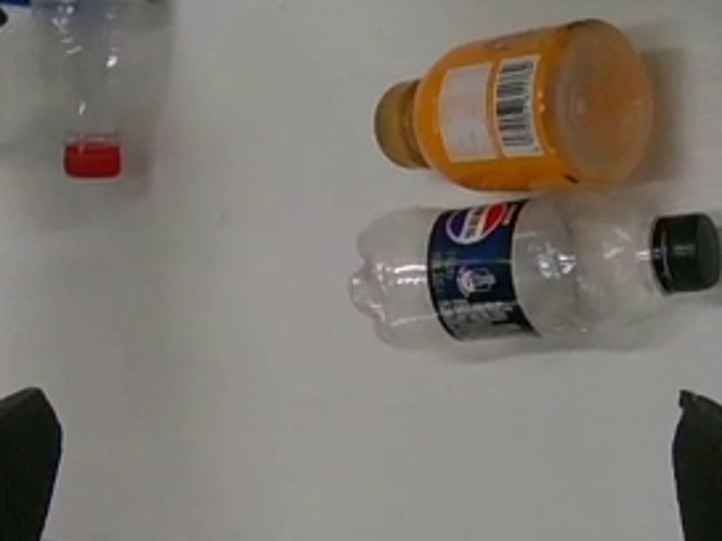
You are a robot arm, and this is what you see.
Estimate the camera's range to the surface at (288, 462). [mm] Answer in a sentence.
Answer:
The image puts the surface at (288, 462) at a depth of 581 millimetres.
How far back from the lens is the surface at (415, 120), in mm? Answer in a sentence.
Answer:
The surface at (415, 120) lies at roughly 434 millimetres from the camera.
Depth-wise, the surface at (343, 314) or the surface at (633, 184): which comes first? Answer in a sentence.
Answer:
Of the surface at (343, 314) and the surface at (633, 184), nearest the camera position is the surface at (633, 184).
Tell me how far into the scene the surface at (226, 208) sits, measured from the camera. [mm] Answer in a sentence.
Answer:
From the viewpoint of this photo, the surface at (226, 208) is 586 millimetres away.
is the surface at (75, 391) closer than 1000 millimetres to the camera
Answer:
yes
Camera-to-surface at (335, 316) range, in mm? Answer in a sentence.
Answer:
Measured from the camera, the surface at (335, 316) is 546 millimetres away.
